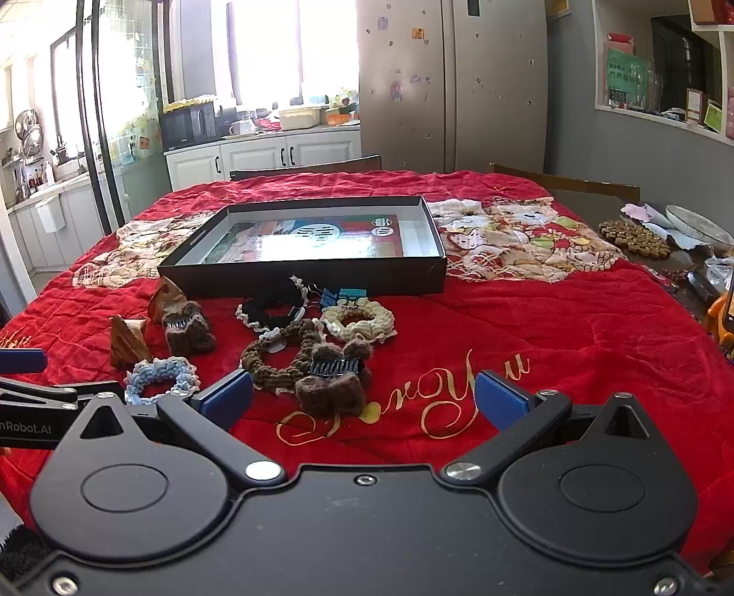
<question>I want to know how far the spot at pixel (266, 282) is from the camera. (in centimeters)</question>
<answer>I'd estimate 34.4 centimeters.</answer>
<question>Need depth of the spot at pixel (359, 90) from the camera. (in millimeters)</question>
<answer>It's 1375 millimeters away.</answer>
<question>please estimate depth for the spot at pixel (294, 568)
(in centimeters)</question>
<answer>Depth: 3.4 centimeters.</answer>
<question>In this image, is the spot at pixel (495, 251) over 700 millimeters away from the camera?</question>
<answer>No</answer>
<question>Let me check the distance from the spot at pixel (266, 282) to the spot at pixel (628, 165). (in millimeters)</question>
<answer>My estimate is 1239 millimeters.</answer>
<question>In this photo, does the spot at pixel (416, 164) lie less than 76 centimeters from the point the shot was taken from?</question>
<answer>No</answer>
